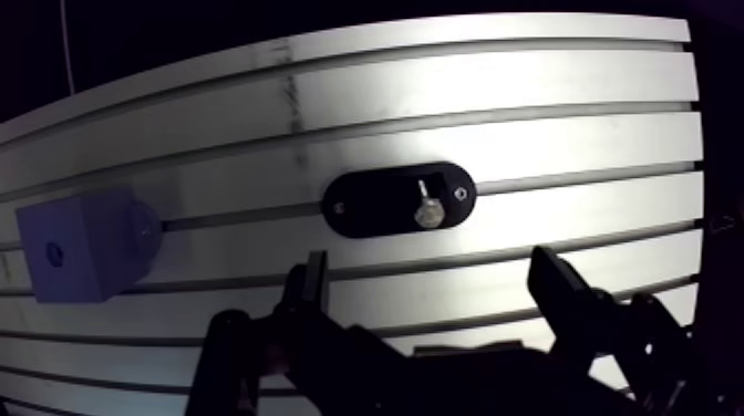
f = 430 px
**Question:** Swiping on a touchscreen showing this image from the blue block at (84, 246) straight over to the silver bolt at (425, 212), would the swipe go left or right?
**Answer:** right

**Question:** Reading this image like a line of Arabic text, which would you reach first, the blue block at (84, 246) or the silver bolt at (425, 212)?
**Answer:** the silver bolt

